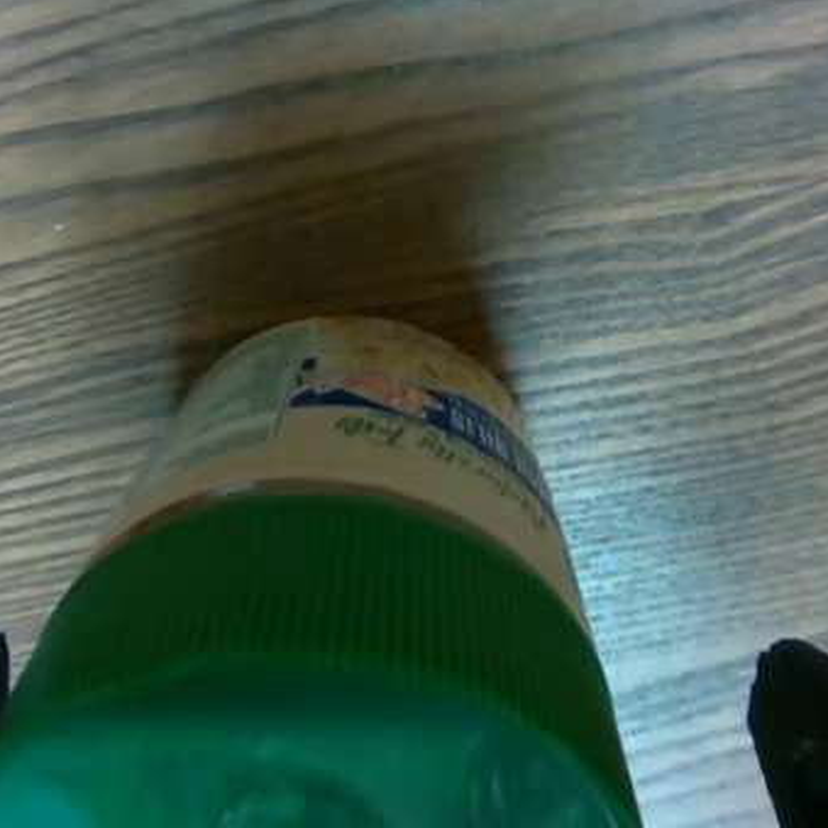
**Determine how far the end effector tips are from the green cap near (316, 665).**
I'd put it at 1.3 inches.

